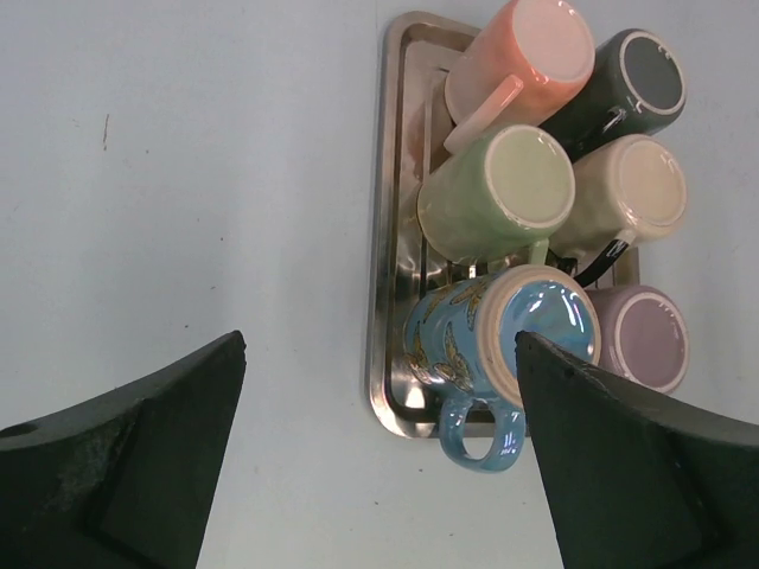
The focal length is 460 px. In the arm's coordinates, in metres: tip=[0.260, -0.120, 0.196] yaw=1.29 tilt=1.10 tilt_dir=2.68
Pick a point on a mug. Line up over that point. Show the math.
Mug: pixel (530, 59)
Going straight down, the gripper lands at: (291, 361)
Error right in the image ≈ 0.143 m
Error up in the image ≈ 0.203 m
Image right, in the arm's axes = (cos(yaw), sin(yaw)) = (cos(1.29), sin(1.29)) = (0.277, 0.961)
Image up, in the arm's axes = (-sin(yaw), cos(yaw)) = (-0.961, 0.277)
Move = error right × image right + error up × image up = 0.143 × (0.277, 0.961) + 0.203 × (-0.961, 0.277) = (-0.155, 0.194) m
New position = tip + move = (0.260, -0.120) + (-0.155, 0.194) = (0.105, 0.074) m
Distance to move = √((-0.155)² + 0.194²) = 0.248 m
Already lined up (within 0.02 m)? 0.248 ≥ 0.02, so no
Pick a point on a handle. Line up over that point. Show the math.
Handle: pixel (480, 119)
Going straight down, the gripper lands at: (291, 361)
Error right in the image ≈ 0.124 m
Error up in the image ≈ 0.174 m
Image right, in the arm's axes = (cos(yaw), sin(yaw)) = (cos(1.29), sin(1.29)) = (0.277, 0.961)
Image up, in the arm's axes = (-sin(yaw), cos(yaw)) = (-0.961, 0.277)
Move = error right × image right + error up × image up = 0.124 × (0.277, 0.961) + 0.174 × (-0.961, 0.277) = (-0.133, 0.167) m
New position = tip + move = (0.260, -0.120) + (-0.133, 0.167) = (0.127, 0.047) m
Distance to move = √((-0.133)² + 0.167²) = 0.213 m
Already lined up (within 0.02 m)? 0.213 ≥ 0.02, so no
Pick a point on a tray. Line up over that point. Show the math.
Tray: pixel (425, 42)
Going straight down, the gripper lands at: (291, 361)
Error right in the image ≈ 0.104 m
Error up in the image ≈ 0.271 m
Image right, in the arm's axes = (cos(yaw), sin(yaw)) = (cos(1.29), sin(1.29)) = (0.277, 0.961)
Image up, in the arm's axes = (-sin(yaw), cos(yaw)) = (-0.961, 0.277)
Move = error right × image right + error up × image up = 0.104 × (0.277, 0.961) + 0.271 × (-0.961, 0.277) = (-0.232, 0.175) m
New position = tip + move = (0.260, -0.120) + (-0.232, 0.175) = (0.028, 0.055) m
Distance to move = √((-0.232)² + 0.175²) = 0.291 m
Already lined up (within 0.02 m)? 0.291 ≥ 0.02, so no
